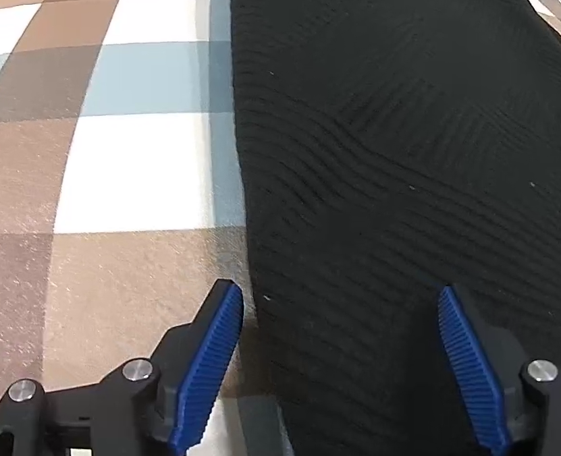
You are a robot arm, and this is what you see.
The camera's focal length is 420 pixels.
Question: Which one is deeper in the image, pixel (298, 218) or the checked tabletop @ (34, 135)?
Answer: checked tabletop @ (34, 135)

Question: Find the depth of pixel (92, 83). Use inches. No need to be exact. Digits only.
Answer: 8

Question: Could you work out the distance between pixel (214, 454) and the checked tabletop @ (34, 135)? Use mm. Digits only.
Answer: 174

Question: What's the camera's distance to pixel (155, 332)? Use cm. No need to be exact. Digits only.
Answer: 15

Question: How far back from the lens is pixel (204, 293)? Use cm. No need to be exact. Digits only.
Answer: 16

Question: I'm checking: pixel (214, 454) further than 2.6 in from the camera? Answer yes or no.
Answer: Yes.

